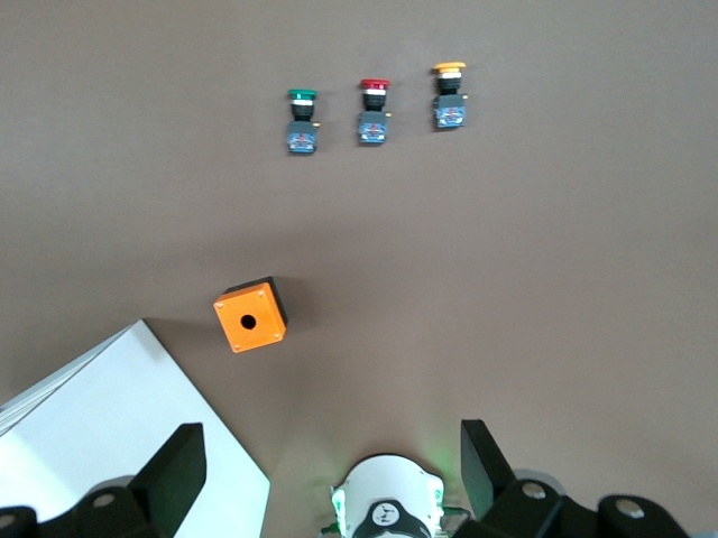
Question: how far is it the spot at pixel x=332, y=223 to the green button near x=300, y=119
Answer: ~0.145 m

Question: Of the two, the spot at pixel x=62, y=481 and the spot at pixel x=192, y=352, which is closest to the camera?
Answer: the spot at pixel x=62, y=481

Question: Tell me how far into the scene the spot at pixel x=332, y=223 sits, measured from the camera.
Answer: ~0.613 m

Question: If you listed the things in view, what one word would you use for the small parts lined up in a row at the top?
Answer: Buttons

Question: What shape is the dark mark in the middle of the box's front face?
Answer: It is round, like a small circle.

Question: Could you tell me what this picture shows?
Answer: Three push-button switches with green, red and yellow caps sit on a plain brownish-grey surface near an orange box with a dark round hole, with a white panel and parts of a gripper at the bottom edge.

